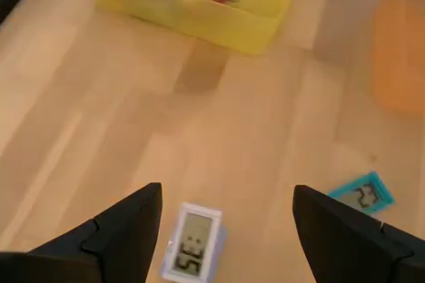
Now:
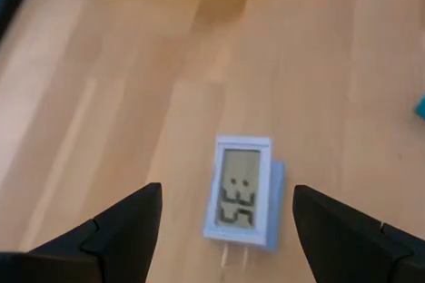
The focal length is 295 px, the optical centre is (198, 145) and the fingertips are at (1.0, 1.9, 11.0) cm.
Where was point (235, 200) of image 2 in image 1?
[189, 253]
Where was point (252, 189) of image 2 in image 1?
[202, 246]
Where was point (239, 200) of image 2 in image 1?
[191, 253]
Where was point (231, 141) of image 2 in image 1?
[192, 207]
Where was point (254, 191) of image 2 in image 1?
[203, 248]
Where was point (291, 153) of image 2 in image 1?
[233, 224]
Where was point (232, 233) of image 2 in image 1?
[183, 277]
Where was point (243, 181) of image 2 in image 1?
[197, 240]
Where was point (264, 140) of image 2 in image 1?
[217, 212]
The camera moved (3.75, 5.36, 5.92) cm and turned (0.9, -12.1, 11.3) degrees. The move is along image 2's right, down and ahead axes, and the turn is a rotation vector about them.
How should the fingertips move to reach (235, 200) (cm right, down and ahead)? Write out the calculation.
In image 1: (189, 253)
Lens distortion: small
Without the rotation = (189, 253) rotated by (-0.9, 12.1, -11.3) degrees = (274, 254)
Parallax in y = 254 - 200 = 54 px
Pixels from centre = 254 - 145 = 109 px
Depth = (focal length * move down - pixels from centre * move ahead) / parallax = (295 * 5.36 - 109 * 5.92) / 54 = (1581.2 - 645.28) / 54 = 935.92 / 54 = 17.3 cm
Right of the camera = (x - centre x) * depth / focal length = (235 - 198) * 17.3 / 295 = 2.2 cm
Down from the camera = (y - centre y) * depth / focal length = (200 - 145) * 17.3 / 295 = 3.2 cm
From the fingertips = (right, down, depth) - fingertips = (2.2, 3.2, 17.3) - (1.0, 1.9, 11.0) = (1.2, 1.3, 6.3) cm
Is that point where the fingertips would close? no
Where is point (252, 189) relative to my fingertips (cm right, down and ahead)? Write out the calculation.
In image 1: (202, 246)
Lens distortion: small
Without the rotation = (202, 246) rotated by (-0.9, 12.1, -11.3) degrees = (287, 245)
Parallax in y = 245 - 189 = 56 px
Pixels from centre = 245 - 145 = 100 px
Depth = (focal length * move down - pixels from centre * move ahead) / parallax = (295 * 5.36 - 100 * 5.92) / 56 = (1581.2 - 592) / 56 = 989.2 / 56 = 17.7 cm
Right of the camera = (x - centre x) * depth / focal length = (252 - 198) * 17.7 / 295 = 3.2 cm
Down from the camera = (y - centre y) * depth / focal length = (189 - 145) * 17.7 / 295 = 2.6 cm
From the fingertips = (right, down, depth) - fingertips = (3.2, 2.6, 17.7) - (1.0, 1.9, 11.0) = (2.2, 0.7, 6.7) cm
Is that point where the fingertips would close? no
